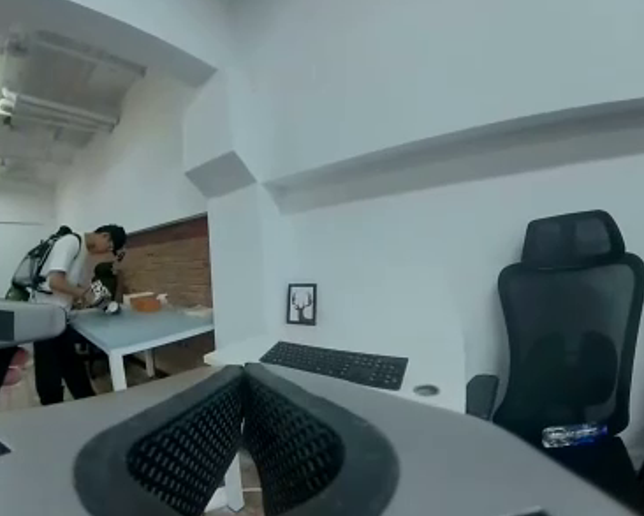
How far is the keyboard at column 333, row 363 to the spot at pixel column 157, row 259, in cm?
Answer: Around 191.7 cm.
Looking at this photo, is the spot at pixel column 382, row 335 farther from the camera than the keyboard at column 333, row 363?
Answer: Yes.
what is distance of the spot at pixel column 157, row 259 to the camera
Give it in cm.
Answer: Around 200.4 cm.
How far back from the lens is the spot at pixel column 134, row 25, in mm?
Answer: Around 699 mm.
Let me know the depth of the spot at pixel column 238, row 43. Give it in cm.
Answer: Around 127.8 cm.
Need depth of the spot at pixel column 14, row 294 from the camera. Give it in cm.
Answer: Around 94.4 cm.
